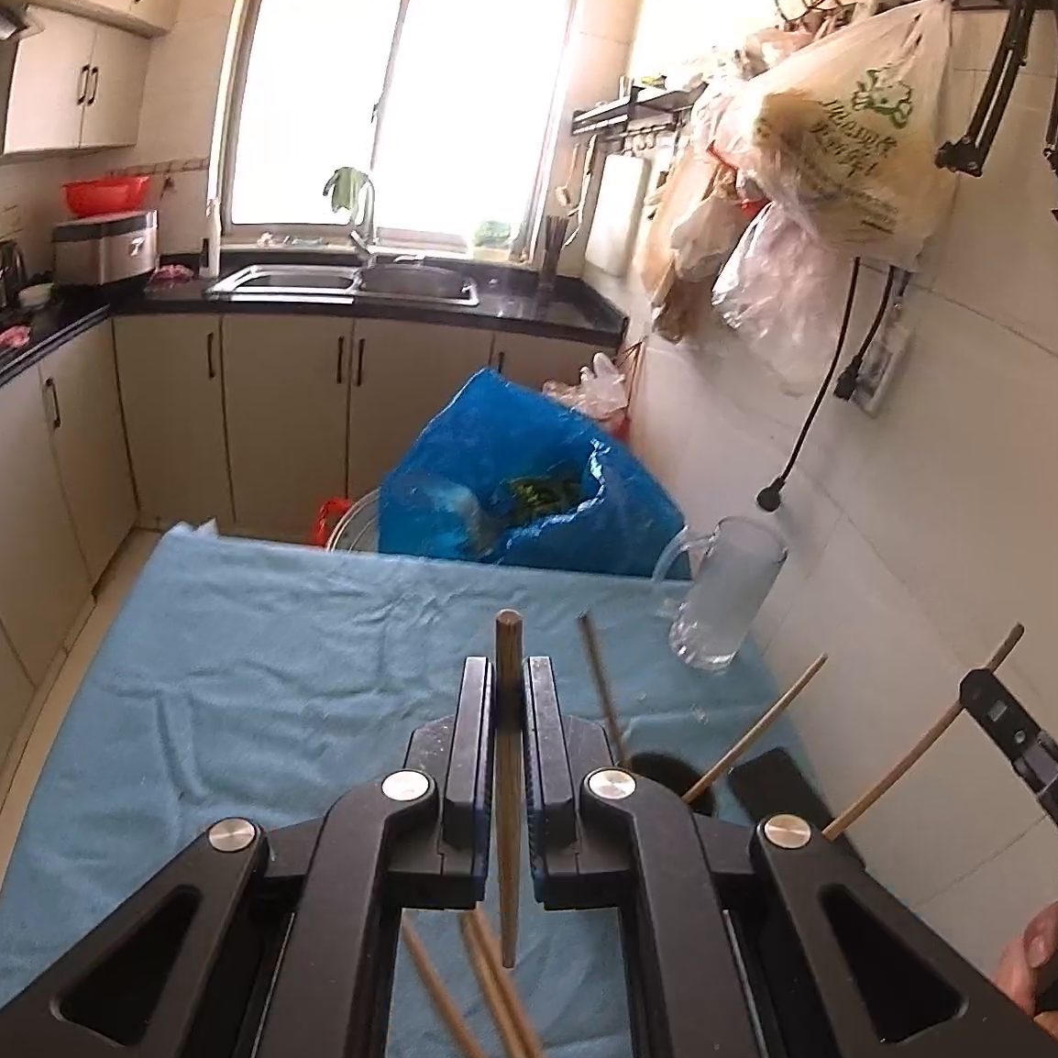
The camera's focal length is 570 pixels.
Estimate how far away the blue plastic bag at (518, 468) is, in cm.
88.1
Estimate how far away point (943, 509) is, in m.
0.458
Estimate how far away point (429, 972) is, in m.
0.284
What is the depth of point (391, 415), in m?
1.508
